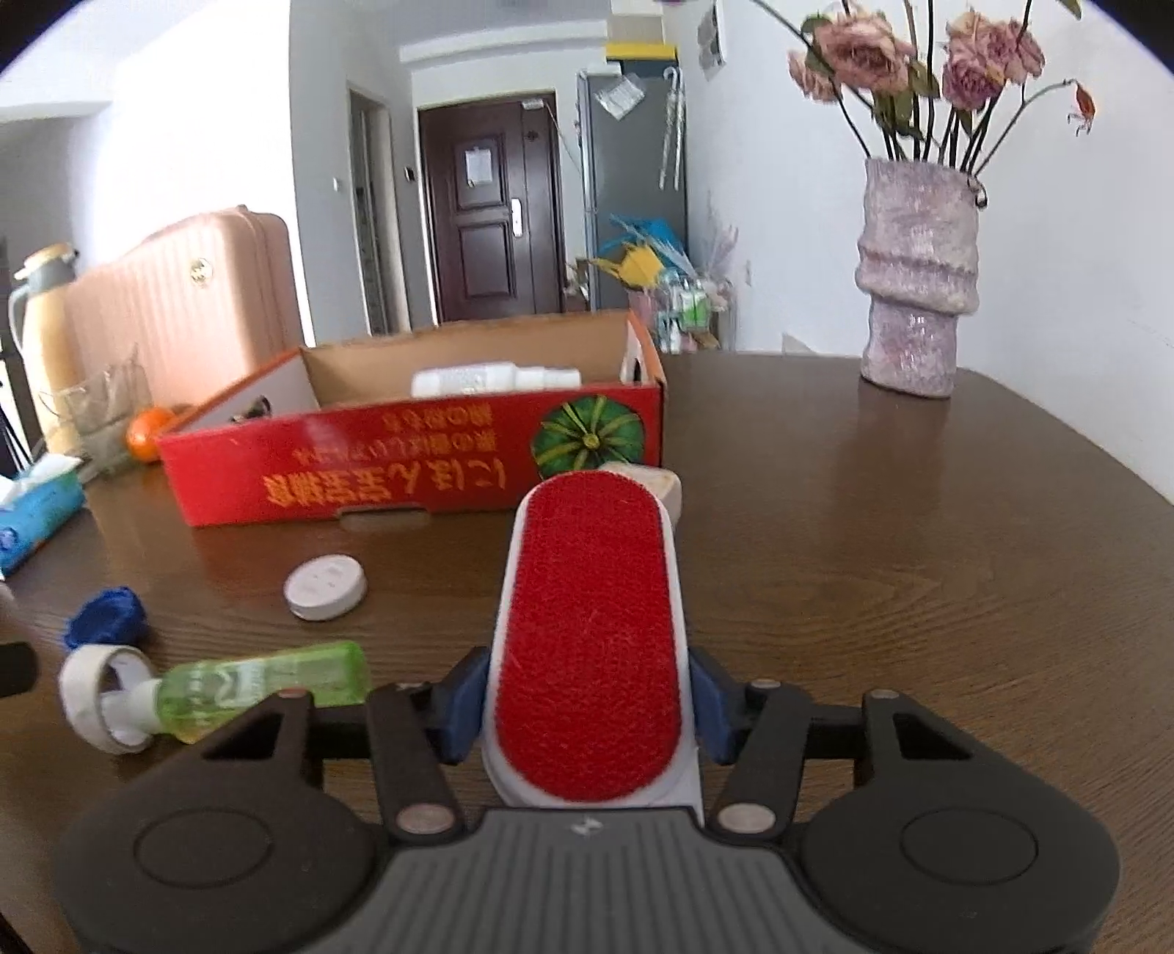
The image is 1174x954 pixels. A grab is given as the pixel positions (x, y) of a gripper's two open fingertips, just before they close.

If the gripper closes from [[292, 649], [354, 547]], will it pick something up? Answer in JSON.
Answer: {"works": true}

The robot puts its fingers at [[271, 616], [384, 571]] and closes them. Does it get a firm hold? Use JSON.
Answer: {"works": true}

